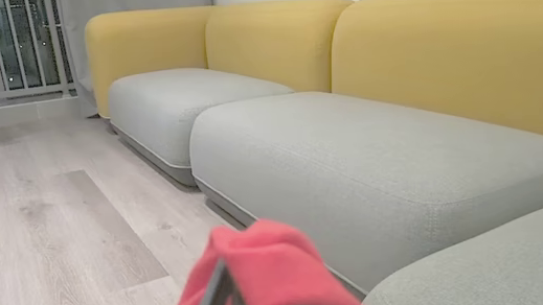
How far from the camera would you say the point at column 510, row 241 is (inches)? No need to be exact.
About 27 in
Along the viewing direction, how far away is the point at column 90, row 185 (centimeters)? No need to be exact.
About 220 cm
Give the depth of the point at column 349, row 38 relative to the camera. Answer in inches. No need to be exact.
About 77 in
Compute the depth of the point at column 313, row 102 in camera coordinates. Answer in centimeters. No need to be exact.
About 166 cm
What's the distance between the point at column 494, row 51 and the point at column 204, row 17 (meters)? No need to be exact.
About 2.01 m
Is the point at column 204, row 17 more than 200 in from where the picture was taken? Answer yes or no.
No
